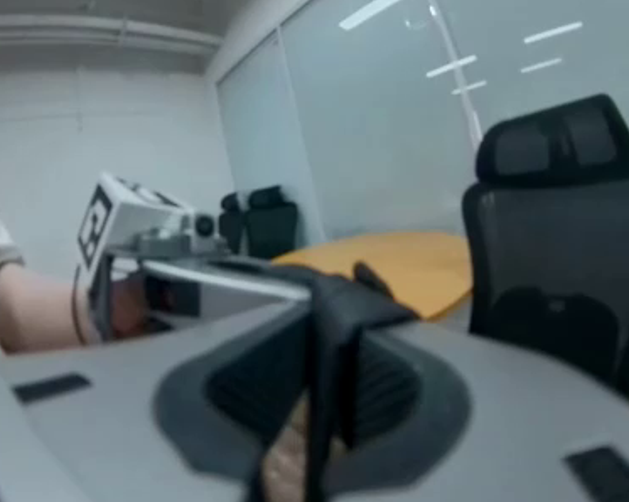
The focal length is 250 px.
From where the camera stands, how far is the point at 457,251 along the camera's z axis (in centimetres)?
89.1

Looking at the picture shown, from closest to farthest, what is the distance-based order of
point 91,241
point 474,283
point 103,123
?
point 91,241 < point 474,283 < point 103,123

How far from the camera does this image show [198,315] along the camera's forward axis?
0.136m

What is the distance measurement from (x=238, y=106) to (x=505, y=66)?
2.030 meters

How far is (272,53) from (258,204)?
46.89 inches

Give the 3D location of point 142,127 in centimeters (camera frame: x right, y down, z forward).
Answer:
(-162.9, -106.7, 191.1)

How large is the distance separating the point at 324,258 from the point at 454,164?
0.779m

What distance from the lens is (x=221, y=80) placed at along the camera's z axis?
203.0cm

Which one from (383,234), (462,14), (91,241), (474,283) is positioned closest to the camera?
(91,241)

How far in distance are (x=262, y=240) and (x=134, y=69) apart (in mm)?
2150

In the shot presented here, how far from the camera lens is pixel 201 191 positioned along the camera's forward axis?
2292 mm

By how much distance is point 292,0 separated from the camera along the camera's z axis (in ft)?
3.986

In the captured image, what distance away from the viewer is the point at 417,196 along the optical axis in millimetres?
1237

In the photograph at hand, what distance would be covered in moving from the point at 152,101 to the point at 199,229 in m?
2.660

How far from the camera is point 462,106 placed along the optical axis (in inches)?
36.28

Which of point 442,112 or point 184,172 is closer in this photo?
point 442,112

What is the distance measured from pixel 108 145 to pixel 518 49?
115.41 inches

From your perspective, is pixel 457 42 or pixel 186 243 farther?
pixel 457 42

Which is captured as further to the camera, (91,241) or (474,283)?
(474,283)

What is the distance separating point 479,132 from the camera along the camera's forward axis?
92.4 cm

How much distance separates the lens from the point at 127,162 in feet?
6.171

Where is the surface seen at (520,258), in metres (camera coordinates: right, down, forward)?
(0.491, 0.044, 0.528)

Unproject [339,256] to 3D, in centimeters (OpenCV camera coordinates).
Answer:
(12.2, 3.0, 124.7)
